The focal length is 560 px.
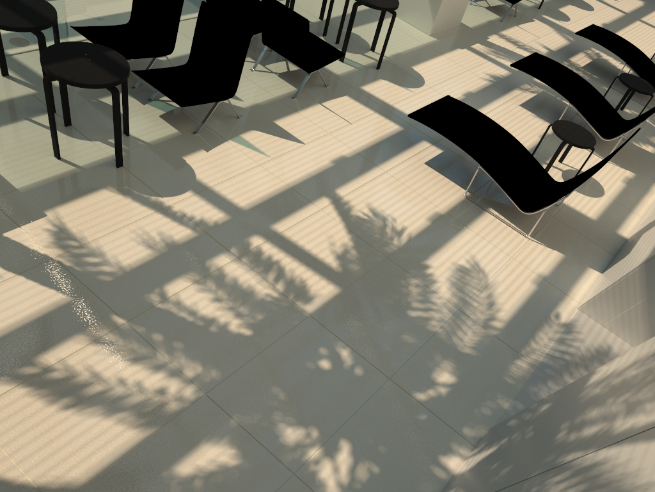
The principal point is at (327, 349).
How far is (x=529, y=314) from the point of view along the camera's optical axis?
17.0ft

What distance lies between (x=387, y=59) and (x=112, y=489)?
7027 mm

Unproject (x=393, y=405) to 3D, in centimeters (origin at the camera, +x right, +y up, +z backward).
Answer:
(49, -41, -414)

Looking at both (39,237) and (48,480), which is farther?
(39,237)

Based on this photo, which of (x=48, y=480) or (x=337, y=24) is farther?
(x=337, y=24)

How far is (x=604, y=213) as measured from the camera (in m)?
6.67

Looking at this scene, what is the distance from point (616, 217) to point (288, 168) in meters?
4.00

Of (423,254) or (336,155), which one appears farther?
(336,155)

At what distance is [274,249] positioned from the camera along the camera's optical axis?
4.88 meters

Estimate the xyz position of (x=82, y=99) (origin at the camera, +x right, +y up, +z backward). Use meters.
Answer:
(-2.44, 2.49, -5.55)

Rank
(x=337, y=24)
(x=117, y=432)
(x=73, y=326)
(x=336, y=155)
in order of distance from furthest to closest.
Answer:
1. (x=337, y=24)
2. (x=336, y=155)
3. (x=73, y=326)
4. (x=117, y=432)

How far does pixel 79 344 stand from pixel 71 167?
1975mm

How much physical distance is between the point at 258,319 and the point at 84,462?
1631mm

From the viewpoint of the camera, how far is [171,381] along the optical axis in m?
3.81

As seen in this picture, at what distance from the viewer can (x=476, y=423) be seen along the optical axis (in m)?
4.23

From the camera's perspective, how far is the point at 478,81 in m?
8.17

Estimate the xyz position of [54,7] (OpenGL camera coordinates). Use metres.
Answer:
(-2.64, 3.31, -5.40)

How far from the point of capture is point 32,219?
4416 mm

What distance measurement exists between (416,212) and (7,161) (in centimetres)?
378

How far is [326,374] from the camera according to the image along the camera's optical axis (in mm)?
4172

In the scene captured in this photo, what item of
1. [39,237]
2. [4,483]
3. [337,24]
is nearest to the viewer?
[4,483]

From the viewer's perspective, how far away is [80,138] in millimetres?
5177

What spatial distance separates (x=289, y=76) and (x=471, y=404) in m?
4.83
